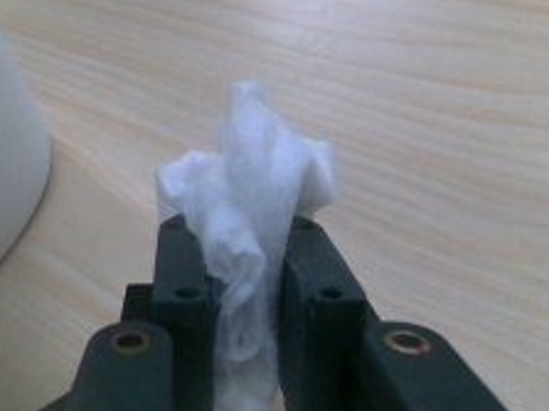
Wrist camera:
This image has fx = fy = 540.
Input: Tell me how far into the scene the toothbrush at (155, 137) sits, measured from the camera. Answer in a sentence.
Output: I don't see any toothbrush in this image.
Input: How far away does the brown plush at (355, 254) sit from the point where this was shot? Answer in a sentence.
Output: There isn't a brown plush in this view.
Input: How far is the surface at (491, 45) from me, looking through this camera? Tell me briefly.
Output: 213 mm, roughly.
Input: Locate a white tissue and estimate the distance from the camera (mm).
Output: (247, 193), 95 mm
